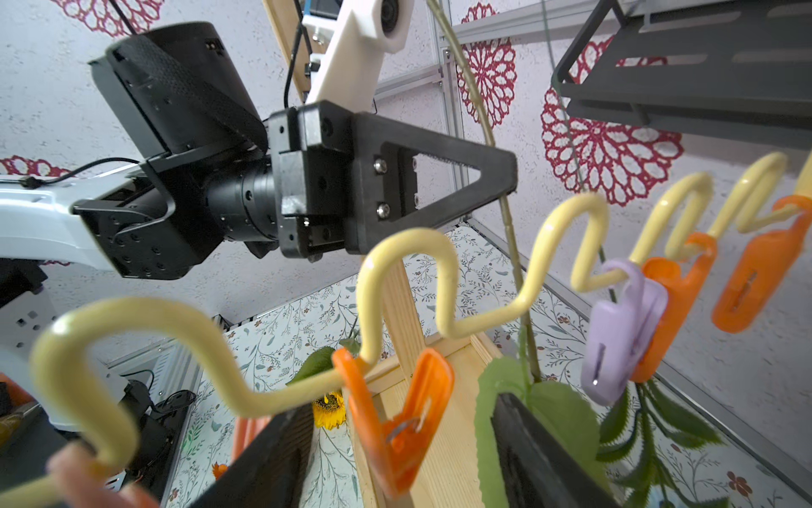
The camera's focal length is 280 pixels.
[request] Tell me the distance between the camera and the sunflower @ (328, 408).
[reply] 0.458 meters
[request] Looking down from my wrist, is the sunflower @ (328, 408) off to my left? Return a boolean.
[reply] true
